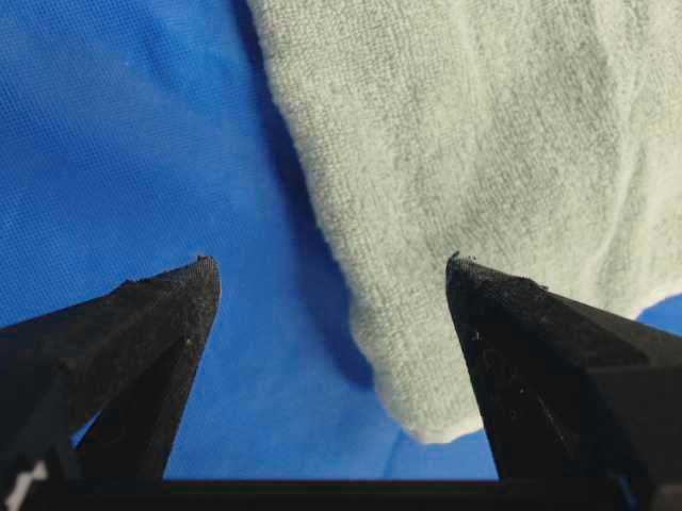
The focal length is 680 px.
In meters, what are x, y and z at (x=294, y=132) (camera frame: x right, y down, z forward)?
(-0.012, -0.041, 0.233)

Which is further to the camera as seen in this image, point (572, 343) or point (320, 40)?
point (320, 40)

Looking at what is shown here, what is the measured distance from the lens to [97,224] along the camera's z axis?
222mm

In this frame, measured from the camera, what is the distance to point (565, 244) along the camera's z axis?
250 millimetres

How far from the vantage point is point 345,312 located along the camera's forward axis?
0.265 meters

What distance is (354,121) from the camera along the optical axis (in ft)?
0.763

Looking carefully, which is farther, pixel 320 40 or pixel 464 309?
pixel 320 40

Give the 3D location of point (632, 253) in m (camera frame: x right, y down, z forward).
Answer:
(0.123, 0.001, 0.274)

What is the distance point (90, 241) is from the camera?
0.729 feet

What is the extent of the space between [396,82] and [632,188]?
0.103 m

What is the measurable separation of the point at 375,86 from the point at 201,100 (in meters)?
0.060

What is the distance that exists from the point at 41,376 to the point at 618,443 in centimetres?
7.7

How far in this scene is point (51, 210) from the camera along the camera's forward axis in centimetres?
21.6

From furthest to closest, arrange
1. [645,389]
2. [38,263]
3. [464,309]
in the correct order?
[38,263] > [464,309] > [645,389]

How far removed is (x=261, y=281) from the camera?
0.251m

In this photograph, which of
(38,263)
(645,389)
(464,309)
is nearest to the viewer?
(645,389)

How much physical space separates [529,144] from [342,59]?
7.6 centimetres

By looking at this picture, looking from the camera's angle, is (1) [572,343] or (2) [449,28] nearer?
(1) [572,343]

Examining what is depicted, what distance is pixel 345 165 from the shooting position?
9.10 inches

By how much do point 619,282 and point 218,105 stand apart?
174 millimetres

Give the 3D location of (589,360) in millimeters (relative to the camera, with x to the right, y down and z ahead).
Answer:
(37, 16, 96)

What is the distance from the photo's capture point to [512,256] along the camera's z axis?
245 millimetres

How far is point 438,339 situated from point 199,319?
0.359ft
